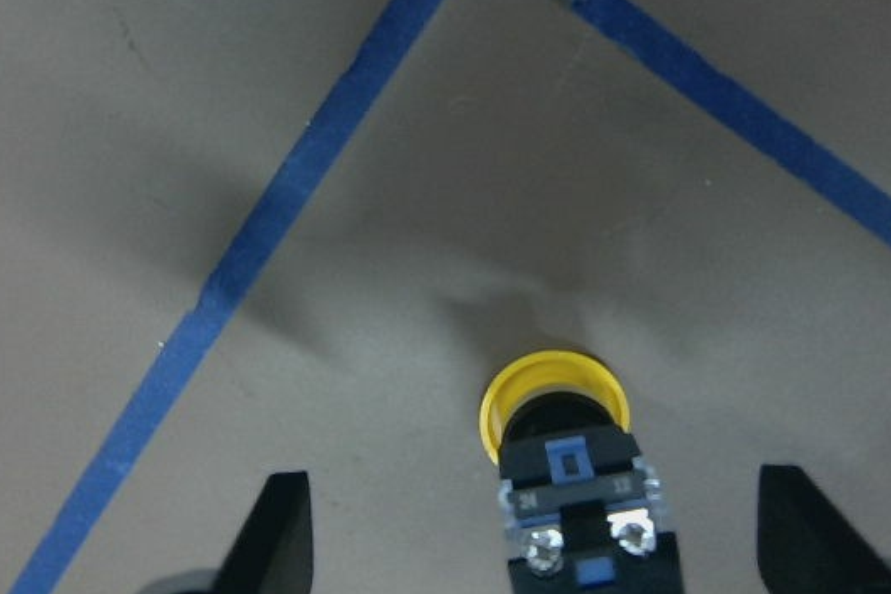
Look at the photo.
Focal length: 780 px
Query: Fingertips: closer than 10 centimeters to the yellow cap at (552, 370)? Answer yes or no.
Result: Yes
